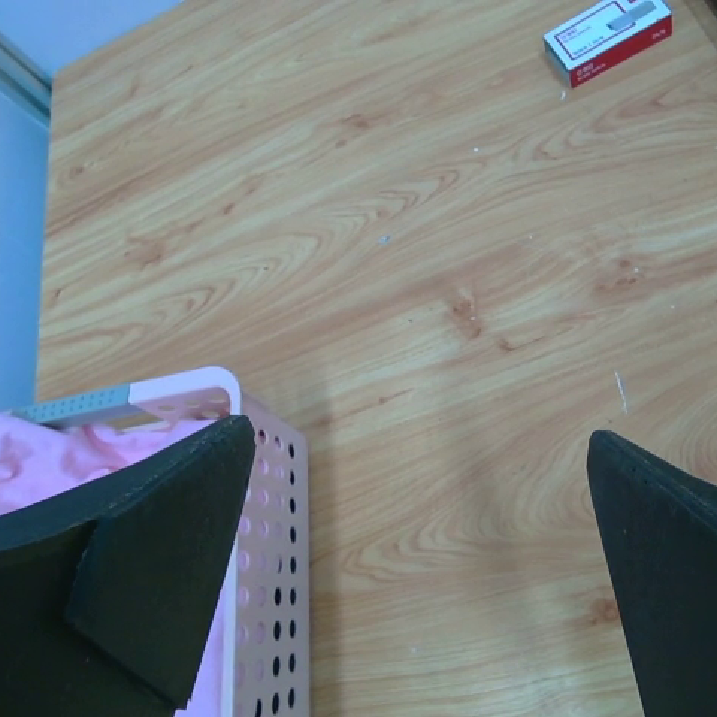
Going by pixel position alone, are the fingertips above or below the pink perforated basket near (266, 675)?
above
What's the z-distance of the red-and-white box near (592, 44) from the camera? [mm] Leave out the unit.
358
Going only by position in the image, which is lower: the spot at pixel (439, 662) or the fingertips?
the spot at pixel (439, 662)
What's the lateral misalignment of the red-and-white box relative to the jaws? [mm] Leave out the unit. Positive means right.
101
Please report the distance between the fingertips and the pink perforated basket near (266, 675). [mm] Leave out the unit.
169
